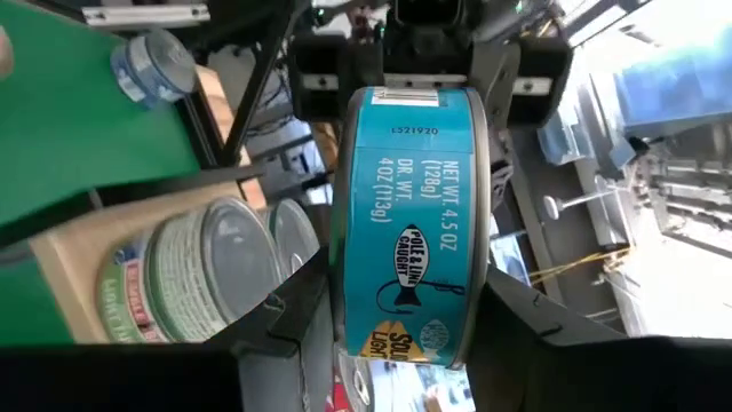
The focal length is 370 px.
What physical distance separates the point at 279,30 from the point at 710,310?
3647 millimetres

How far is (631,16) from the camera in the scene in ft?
8.63

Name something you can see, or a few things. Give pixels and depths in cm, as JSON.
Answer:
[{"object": "teal label", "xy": [406, 229], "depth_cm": 8.2}, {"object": "labelled side wall", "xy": [412, 149], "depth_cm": 8.4}]

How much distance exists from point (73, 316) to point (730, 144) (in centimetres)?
307.5

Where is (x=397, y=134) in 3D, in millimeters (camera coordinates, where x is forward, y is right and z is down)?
(86, 8, -16)

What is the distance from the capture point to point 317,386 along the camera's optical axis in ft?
0.23

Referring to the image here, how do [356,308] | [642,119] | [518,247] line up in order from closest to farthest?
[356,308] → [642,119] → [518,247]

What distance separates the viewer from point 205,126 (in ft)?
2.00

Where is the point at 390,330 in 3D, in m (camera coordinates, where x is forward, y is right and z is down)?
(0.087, 0.006, 0.030)

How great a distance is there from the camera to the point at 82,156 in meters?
0.38

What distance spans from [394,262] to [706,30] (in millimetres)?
3050

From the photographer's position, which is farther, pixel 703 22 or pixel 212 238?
pixel 703 22

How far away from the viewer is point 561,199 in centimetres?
389.5

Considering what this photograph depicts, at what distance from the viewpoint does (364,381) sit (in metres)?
0.33

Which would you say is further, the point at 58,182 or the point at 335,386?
the point at 58,182

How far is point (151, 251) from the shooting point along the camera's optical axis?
0.18 meters

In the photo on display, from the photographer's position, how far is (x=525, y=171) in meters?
3.91

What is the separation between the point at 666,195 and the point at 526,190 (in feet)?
4.15
